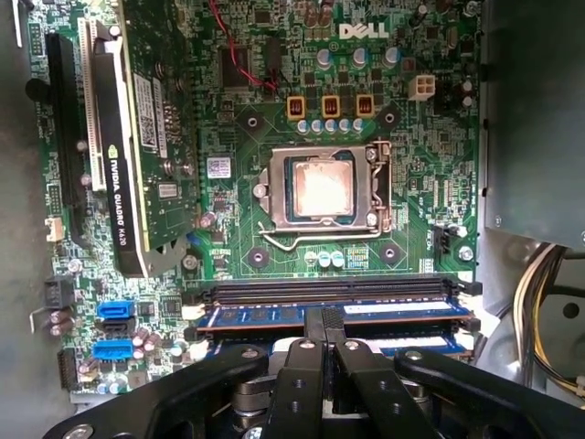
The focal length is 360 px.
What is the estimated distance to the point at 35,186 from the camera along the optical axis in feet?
0.645

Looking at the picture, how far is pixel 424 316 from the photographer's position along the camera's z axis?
0.597 feet

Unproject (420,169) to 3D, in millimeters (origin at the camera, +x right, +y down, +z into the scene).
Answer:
(71, -30, 201)

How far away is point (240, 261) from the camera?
0.207 m

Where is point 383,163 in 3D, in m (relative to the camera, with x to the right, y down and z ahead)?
(0.049, -0.033, 0.197)

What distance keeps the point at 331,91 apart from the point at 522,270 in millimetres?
155

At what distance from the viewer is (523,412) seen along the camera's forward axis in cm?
8.0

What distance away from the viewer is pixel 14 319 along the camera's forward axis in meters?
0.181

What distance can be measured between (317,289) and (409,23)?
6.00 inches

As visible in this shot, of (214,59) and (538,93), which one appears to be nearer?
(538,93)

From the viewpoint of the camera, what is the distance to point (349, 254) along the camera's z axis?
206 millimetres

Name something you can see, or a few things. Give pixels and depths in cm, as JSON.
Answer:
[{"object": "graphics card", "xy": [129, 155], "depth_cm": 13.1}, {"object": "bare processor socket", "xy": [320, 187], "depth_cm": 19.8}]

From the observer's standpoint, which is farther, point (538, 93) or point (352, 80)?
point (352, 80)

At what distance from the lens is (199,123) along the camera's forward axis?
0.652 feet

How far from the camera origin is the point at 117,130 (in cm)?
13.0

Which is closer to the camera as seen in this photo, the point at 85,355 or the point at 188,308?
the point at 188,308

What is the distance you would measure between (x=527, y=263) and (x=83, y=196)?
10.29 inches

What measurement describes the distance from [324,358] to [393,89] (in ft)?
0.486
